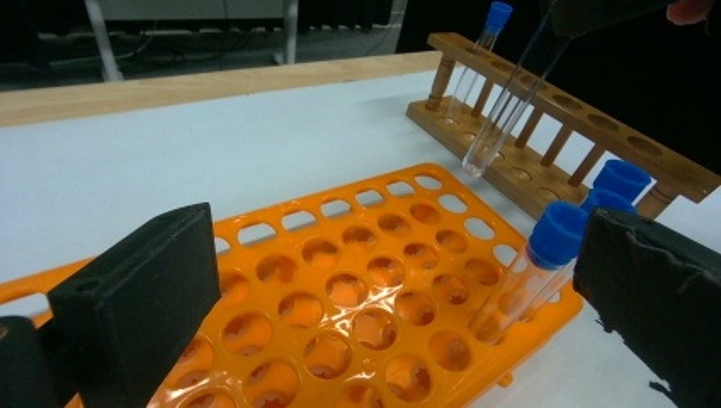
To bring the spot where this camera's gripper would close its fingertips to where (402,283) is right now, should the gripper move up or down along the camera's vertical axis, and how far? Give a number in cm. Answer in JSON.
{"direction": "down", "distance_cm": 2.9}

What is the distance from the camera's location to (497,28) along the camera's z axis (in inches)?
11.63

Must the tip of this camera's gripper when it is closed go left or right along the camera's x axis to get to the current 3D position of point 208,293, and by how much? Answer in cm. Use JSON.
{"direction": "left", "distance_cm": 4.6}

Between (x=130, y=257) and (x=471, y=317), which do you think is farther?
(x=471, y=317)

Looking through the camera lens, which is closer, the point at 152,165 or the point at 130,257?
the point at 130,257

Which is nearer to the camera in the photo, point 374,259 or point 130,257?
point 130,257

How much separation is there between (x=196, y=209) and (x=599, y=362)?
237mm

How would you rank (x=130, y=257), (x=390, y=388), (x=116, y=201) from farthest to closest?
(x=116, y=201) > (x=390, y=388) > (x=130, y=257)

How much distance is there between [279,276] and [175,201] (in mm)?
121

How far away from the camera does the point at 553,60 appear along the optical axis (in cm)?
15.4

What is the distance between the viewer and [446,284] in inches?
7.07

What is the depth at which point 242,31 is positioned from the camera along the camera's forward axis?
2.02m

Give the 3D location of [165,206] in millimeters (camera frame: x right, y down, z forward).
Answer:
(-129, 1, 243)

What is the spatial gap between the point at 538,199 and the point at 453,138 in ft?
0.32

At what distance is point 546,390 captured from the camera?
196 mm

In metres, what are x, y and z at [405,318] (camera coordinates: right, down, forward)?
(0.020, 0.050, 0.162)

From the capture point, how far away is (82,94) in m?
0.35

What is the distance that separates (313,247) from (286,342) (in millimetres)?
52

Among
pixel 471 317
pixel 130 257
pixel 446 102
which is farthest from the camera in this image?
pixel 446 102

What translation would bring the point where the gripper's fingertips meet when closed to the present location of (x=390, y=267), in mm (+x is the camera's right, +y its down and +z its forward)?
(5, 24, 69)

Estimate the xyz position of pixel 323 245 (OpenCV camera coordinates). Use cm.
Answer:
(-1.8, 2.0, 18.3)

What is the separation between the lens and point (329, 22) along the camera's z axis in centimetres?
227.3

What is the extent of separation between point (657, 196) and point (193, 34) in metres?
2.17

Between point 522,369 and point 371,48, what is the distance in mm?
2299

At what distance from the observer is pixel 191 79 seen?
411mm

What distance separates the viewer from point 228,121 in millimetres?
328

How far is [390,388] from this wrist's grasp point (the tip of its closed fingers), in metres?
0.07
